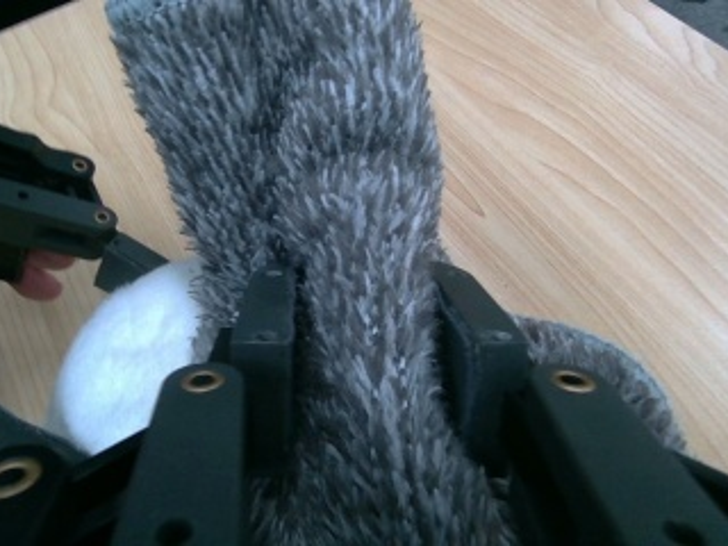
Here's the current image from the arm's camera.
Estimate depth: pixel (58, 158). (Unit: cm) Roughly 15.4 cm.
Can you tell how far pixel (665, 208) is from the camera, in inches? Its depth is about 10.1 in.
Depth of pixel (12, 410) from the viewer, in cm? Close to 20.6 cm.
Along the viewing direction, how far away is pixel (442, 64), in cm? I'd estimate 30.3 cm.
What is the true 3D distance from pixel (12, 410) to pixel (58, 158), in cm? It's about 12.6 cm.
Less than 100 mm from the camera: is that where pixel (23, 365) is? No
